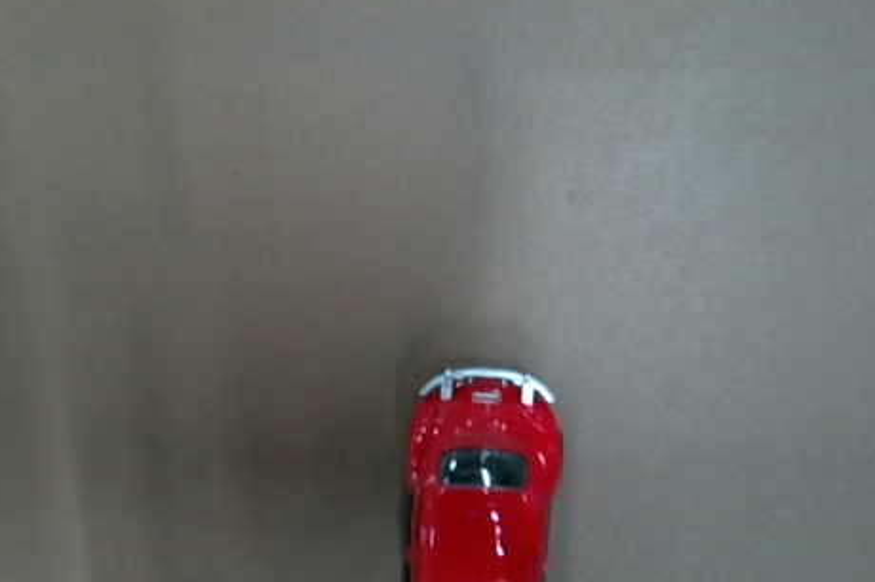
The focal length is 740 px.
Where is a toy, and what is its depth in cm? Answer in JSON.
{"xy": [484, 463], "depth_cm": 20.5}
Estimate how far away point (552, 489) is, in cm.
21.3
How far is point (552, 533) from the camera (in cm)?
23.9
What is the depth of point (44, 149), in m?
0.222
